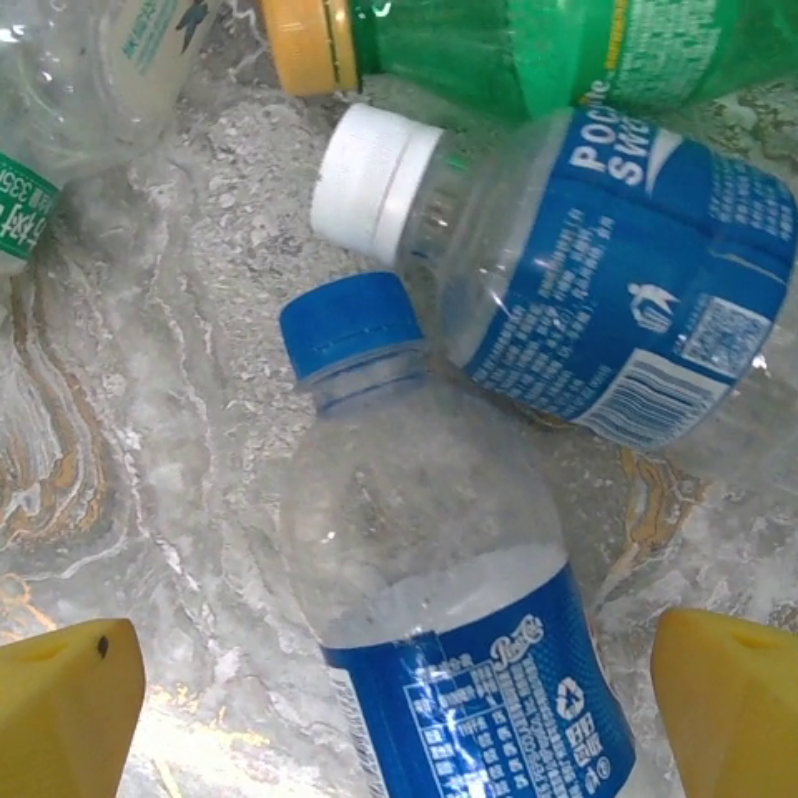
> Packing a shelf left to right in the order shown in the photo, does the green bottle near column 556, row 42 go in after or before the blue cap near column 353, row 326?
After.
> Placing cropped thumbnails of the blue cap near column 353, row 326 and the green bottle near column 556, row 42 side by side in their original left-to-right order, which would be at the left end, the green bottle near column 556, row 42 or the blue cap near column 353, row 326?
The blue cap.
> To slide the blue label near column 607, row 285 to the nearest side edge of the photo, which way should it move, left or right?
Right.
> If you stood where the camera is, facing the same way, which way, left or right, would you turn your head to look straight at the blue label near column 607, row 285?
Right.
